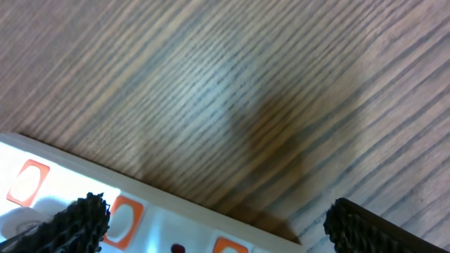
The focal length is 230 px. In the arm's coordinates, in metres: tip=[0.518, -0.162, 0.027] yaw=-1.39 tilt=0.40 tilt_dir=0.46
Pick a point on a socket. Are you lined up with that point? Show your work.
Socket: pixel (162, 218)
Where the gripper would land: (229, 186)
Gap right in the picture ≈ -0.030 m
Gap up in the picture ≈ -0.011 m
Picture right, in the arm's axes = (cos(yaw), sin(yaw)) = (cos(-1.39), sin(-1.39)) = (0.180, -0.984)
Picture up, in the arm's axes = (-sin(yaw), cos(yaw)) = (0.984, 0.180)
Move = gap right × picture right + gap up × picture up = -0.030 × (0.180, -0.984) + (-0.011) × (0.984, 0.180) = (-0.016, 0.028) m
Target = tip + move = (0.518, -0.162) + (-0.016, 0.028) = (0.502, -0.134) m
Length of the move = √((-0.016)² + 0.028²) = 0.032 m
Lined up (within 0.02 m)? 0.032 ≥ 0.02, so no
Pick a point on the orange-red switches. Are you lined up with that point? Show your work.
Orange-red switches: pixel (126, 216)
Where the gripper would land: (229, 186)
Gap right in the picture ≈ -0.049 m
Gap up in the picture ≈ -0.010 m
Picture right, in the arm's axes = (cos(yaw), sin(yaw)) = (cos(-1.39), sin(-1.39)) = (0.180, -0.984)
Picture up, in the arm's axes = (-sin(yaw), cos(yaw)) = (0.984, 0.180)
Move = gap right × picture right + gap up × picture up = -0.049 × (0.180, -0.984) + (-0.010) × (0.984, 0.180) = (-0.019, 0.046) m
Target = tip + move = (0.518, -0.162) + (-0.019, 0.046) = (0.499, -0.116) m
Length of the move = √((-0.019)² + 0.046²) = 0.050 m
Lined up (within 0.02 m)? 0.050 ≥ 0.02, so no
